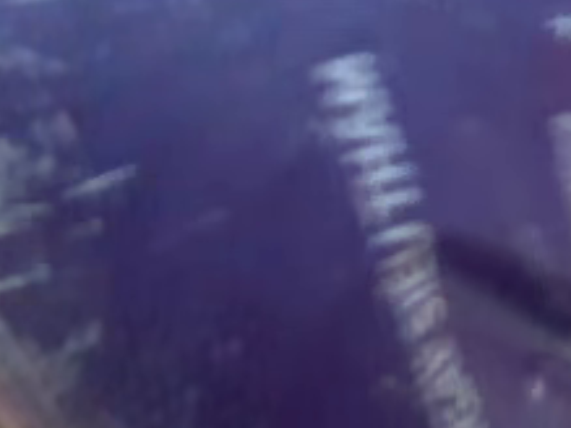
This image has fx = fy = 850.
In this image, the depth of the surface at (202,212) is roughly 3.6 inches.
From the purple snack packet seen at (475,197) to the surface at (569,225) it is 0.6 inches.
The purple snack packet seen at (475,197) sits 3.8 inches from the camera.
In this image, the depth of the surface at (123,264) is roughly 3.7 inches.
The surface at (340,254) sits 3.6 inches from the camera.
